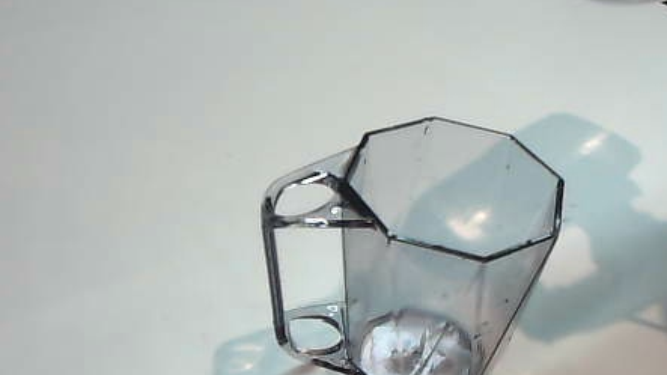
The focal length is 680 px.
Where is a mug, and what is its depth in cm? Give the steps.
Position in the image: (446, 210)
Opposite edges: (336, 370), (456, 122)
Apparent size = sqrt((456 - 336)^2 + (370 - 122)^2) = 276 px
Physical size ≈ 11.3 cm
Distance = focal length * physical size / apparent size = 680 * 11.3 / 276 = 27.8 cm
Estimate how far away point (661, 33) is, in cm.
62.0
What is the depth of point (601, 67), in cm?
55.5
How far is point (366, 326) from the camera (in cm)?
26.3
